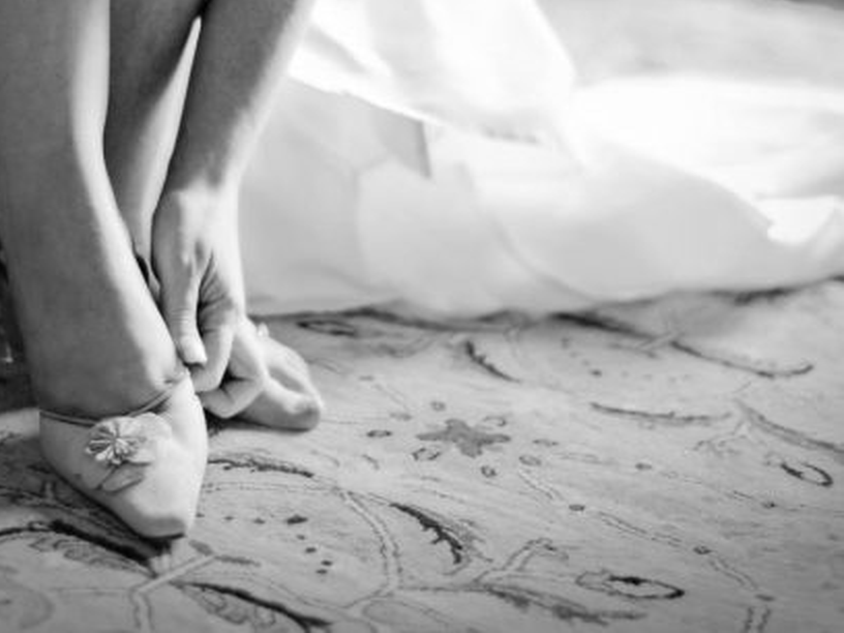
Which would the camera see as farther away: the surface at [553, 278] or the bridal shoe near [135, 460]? the surface at [553, 278]
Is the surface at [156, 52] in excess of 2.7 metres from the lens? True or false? false
